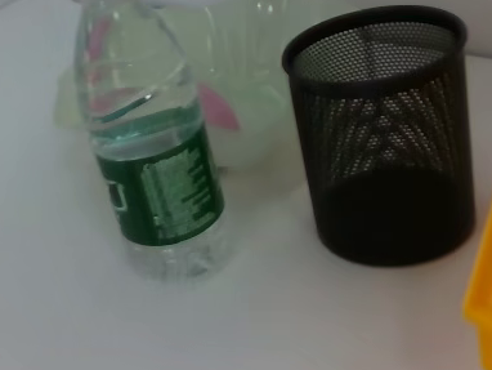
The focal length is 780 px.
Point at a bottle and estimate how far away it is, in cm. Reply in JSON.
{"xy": [138, 97], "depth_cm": 36.7}
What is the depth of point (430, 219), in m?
0.37
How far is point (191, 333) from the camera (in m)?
0.38
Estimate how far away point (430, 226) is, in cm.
36.9
